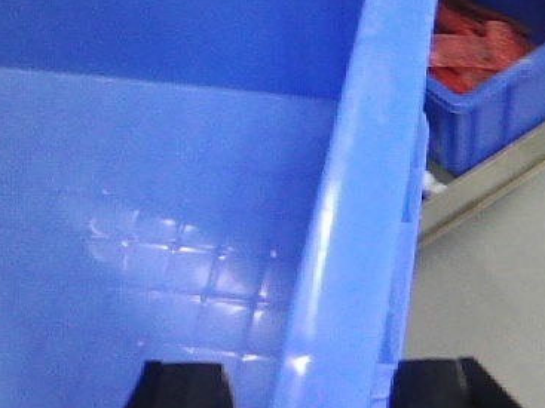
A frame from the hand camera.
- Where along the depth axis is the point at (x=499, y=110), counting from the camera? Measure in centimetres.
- about 120.1 cm
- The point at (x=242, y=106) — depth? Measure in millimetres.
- about 341 mm
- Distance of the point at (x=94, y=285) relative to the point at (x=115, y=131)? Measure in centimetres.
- about 7.7 cm
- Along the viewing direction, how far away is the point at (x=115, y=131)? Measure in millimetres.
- about 355 mm
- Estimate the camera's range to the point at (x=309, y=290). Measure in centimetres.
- about 10.5 cm
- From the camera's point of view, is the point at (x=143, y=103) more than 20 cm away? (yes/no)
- yes
